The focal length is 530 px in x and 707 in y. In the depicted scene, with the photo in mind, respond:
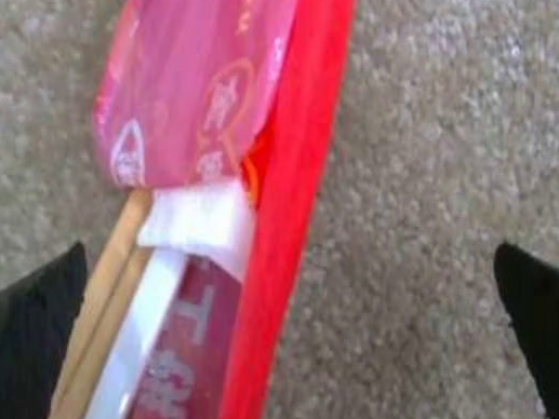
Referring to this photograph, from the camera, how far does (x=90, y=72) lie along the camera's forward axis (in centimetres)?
18.8

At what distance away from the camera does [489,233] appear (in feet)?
0.576

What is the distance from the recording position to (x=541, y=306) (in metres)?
0.112

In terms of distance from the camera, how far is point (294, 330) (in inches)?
6.68

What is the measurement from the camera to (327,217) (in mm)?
177

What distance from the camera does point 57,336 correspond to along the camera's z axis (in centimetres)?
10.9
